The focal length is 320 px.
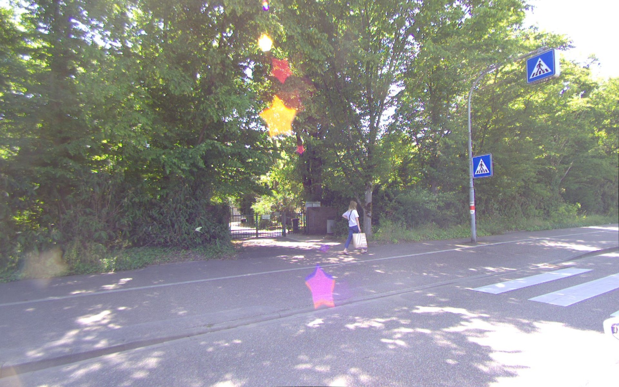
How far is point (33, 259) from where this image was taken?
22.4 ft

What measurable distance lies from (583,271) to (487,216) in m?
9.42

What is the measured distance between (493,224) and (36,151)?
17.7 metres

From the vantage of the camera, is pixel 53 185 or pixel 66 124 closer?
pixel 53 185

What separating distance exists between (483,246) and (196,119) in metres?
10.1

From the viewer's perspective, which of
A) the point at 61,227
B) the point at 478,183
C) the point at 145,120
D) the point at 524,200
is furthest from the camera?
the point at 524,200

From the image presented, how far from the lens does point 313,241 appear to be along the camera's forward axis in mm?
13128

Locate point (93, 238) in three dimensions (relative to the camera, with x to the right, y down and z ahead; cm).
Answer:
(-575, 108, 834)

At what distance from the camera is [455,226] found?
46.2ft

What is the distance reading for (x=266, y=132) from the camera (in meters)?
12.5

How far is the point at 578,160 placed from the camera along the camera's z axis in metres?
25.2

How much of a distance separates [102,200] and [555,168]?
102 ft

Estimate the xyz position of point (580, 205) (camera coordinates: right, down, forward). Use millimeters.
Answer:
(18598, 627, 21977)

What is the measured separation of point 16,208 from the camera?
8267 mm

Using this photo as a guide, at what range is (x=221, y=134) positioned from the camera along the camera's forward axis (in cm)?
1013

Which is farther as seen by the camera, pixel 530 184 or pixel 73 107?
pixel 530 184

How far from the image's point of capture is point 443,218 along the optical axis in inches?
564

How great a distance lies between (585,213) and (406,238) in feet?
54.0

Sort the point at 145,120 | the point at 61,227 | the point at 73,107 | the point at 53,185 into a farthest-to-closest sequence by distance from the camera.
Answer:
the point at 73,107 → the point at 61,227 → the point at 53,185 → the point at 145,120

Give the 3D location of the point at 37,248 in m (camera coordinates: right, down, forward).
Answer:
(-5.92, 1.09, 6.84)

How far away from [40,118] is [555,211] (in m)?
25.3

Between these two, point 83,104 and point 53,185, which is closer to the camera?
point 53,185

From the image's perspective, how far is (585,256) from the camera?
9.40 metres
